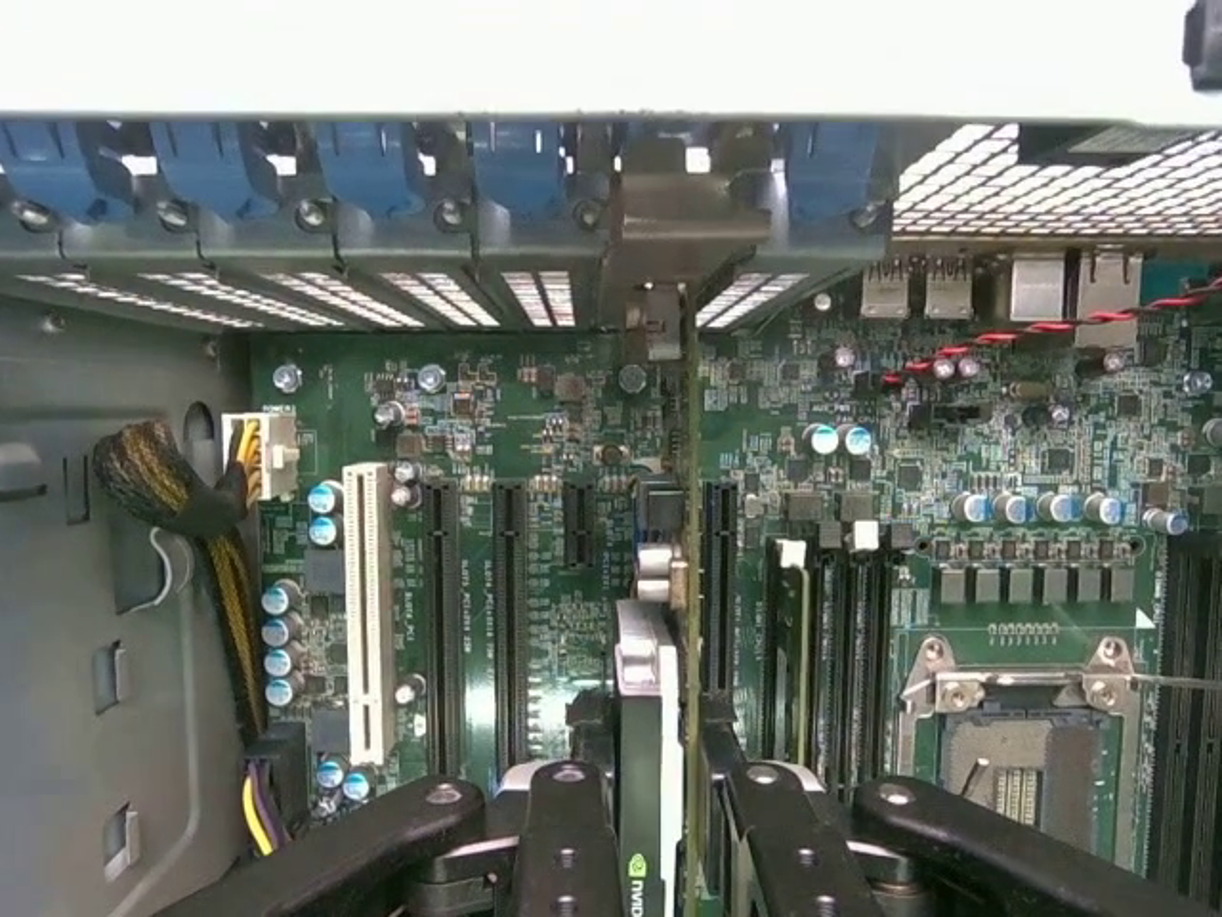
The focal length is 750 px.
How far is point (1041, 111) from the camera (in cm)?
7.1
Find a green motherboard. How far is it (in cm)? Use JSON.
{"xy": [518, 409], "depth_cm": 22.1}
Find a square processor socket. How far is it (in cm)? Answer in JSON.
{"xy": [1022, 736], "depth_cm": 23.0}
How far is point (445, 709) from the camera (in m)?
0.23
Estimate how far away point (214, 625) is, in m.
0.21
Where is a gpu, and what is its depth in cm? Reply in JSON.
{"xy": [646, 709], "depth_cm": 13.3}
